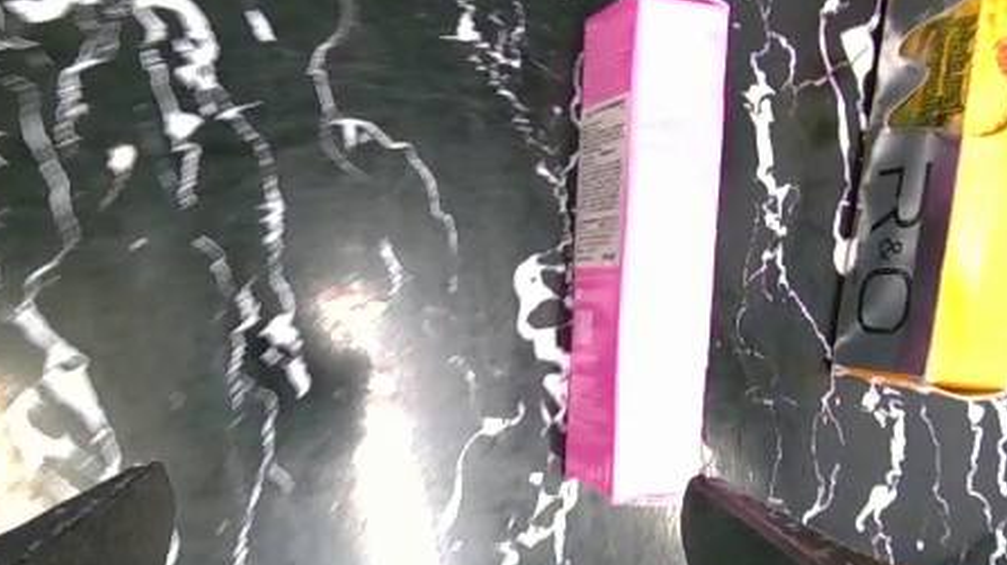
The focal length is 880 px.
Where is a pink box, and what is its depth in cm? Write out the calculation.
Position in the image: (647, 239)
Opposite edges: (574, 230), (716, 239)
Size in pixels = sqrt((716 - 574)**2 + (239 - 230)**2) = 142 px
Real size ~ 4.7 cm
Distance from the camera = focal length * real size / size in pixels = 880 * 4.7 / 142 = 29.1 cm
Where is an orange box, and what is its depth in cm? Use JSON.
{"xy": [969, 106], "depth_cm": 28.9}
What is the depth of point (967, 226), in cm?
29.1
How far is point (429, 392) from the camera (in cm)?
29.9
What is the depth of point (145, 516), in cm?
13.5
